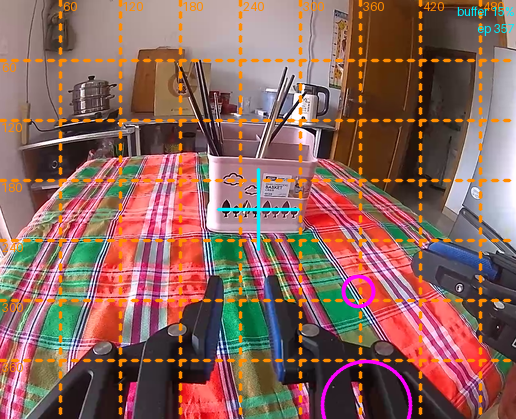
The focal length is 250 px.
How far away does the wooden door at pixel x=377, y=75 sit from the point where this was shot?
Approx. 130.1 cm
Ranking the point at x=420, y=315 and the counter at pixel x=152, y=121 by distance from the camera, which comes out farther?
The counter at pixel x=152, y=121
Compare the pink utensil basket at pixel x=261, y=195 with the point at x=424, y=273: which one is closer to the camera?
The point at x=424, y=273
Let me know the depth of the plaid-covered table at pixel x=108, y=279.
Approx. 23.2 cm
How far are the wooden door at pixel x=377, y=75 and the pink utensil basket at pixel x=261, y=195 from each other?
Approx. 151.6 cm
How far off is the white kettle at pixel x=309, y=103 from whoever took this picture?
Approx. 125.7 cm
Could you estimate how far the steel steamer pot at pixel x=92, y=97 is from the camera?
Approx. 102.6 cm
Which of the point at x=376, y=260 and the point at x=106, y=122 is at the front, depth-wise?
The point at x=376, y=260
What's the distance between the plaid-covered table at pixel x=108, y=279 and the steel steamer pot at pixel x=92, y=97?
Approx. 128.9 cm
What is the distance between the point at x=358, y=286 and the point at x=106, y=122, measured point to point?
Approx. 129.3 cm
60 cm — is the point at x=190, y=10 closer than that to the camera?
Nope
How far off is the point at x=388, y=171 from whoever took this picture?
Approx. 175.6 cm
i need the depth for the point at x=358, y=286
Approx. 27.1 cm
